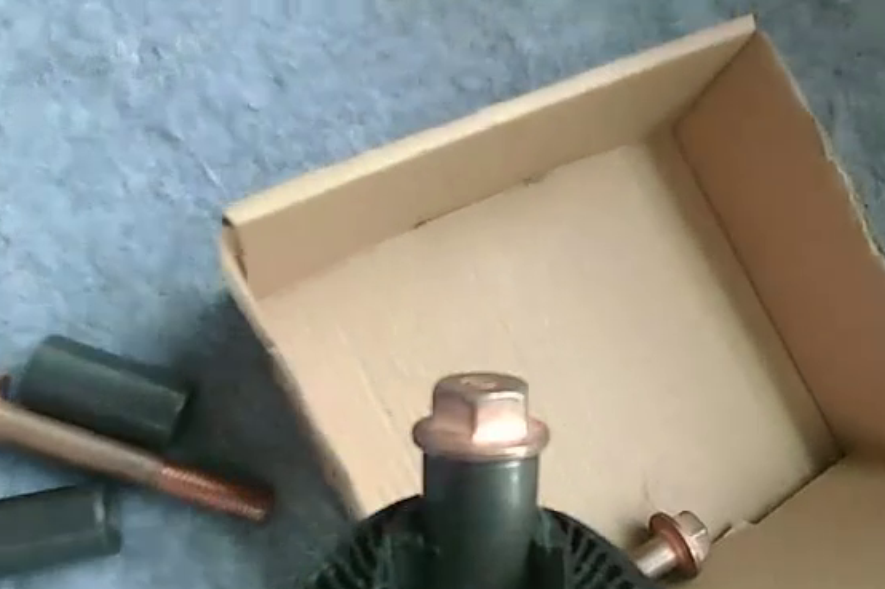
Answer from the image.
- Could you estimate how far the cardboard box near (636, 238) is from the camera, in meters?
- Roughly 0.231 m from the viewpoint.
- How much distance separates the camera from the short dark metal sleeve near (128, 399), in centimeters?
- That's 16.4 cm.
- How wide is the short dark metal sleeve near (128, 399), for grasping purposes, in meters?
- 0.018 m, roughly.
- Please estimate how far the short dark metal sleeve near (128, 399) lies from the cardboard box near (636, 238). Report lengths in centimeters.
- The distance is about 15.1 cm.
